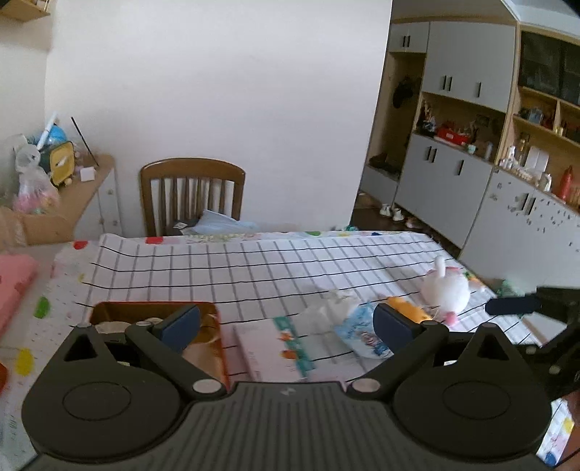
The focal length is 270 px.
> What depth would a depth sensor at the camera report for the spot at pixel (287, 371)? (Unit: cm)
About 32 centimeters.
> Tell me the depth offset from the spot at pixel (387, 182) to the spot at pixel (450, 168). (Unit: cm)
About -79 centimeters.
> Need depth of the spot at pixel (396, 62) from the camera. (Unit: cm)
About 254 centimeters.
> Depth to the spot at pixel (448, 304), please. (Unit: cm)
About 45 centimeters.
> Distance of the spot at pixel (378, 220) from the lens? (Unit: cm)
About 268 centimeters.
